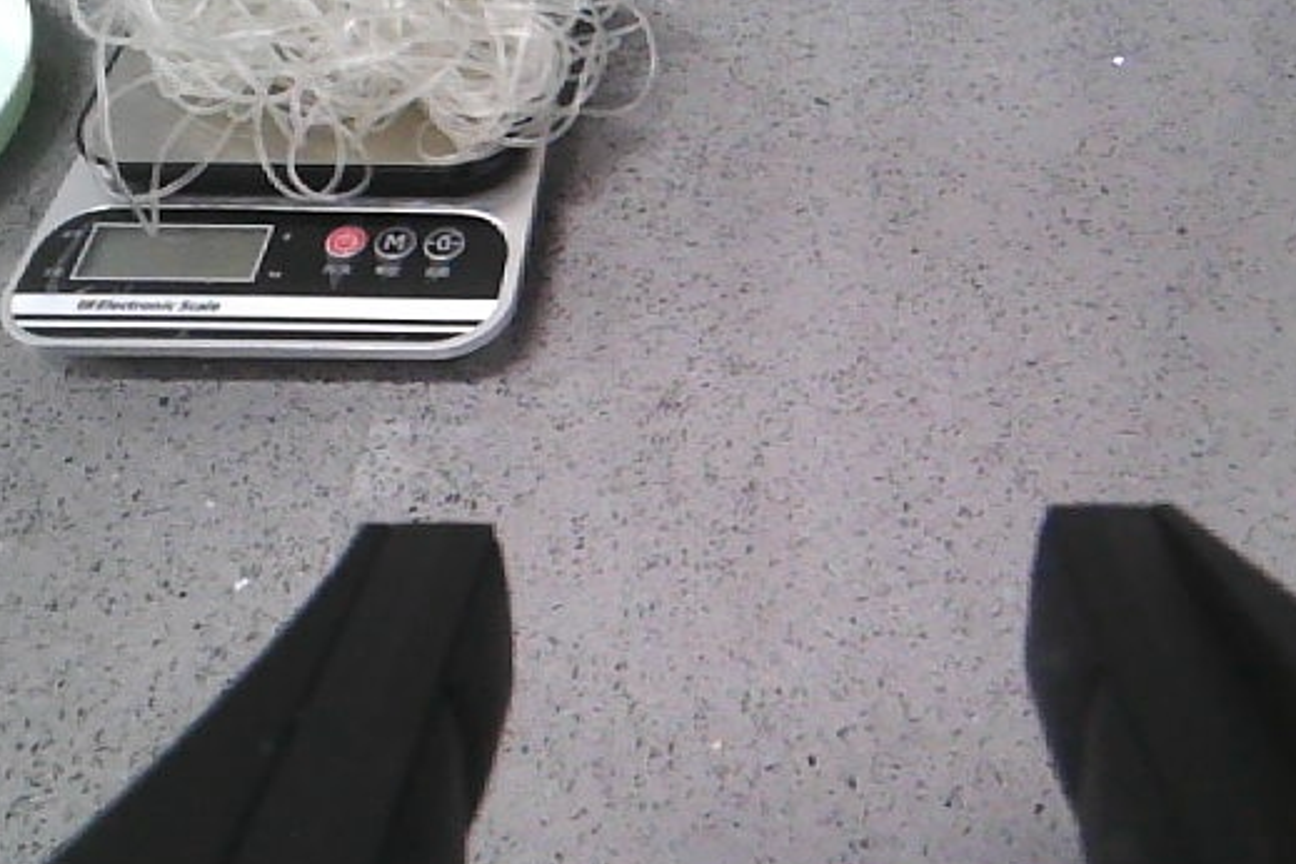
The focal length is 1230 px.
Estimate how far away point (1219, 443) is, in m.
0.338
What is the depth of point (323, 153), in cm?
37.1
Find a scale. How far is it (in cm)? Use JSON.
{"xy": [403, 270], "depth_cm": 35.7}
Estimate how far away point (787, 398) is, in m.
0.350
